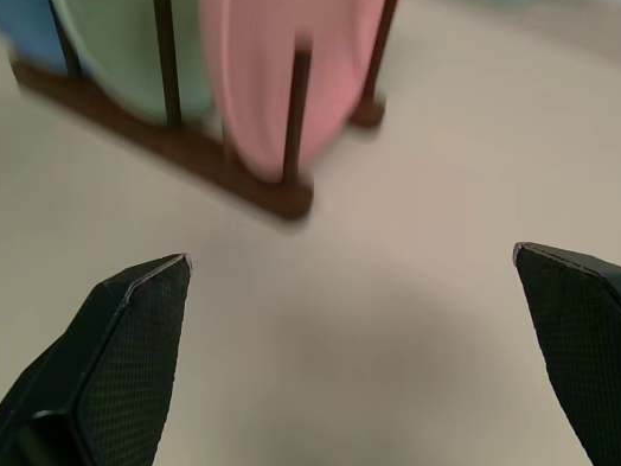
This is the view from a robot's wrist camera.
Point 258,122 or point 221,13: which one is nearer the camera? point 221,13
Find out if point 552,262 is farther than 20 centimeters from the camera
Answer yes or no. No
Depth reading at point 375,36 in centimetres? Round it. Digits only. 28
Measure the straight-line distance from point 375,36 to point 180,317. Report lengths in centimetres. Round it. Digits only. 23
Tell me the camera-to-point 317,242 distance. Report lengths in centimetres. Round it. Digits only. 25
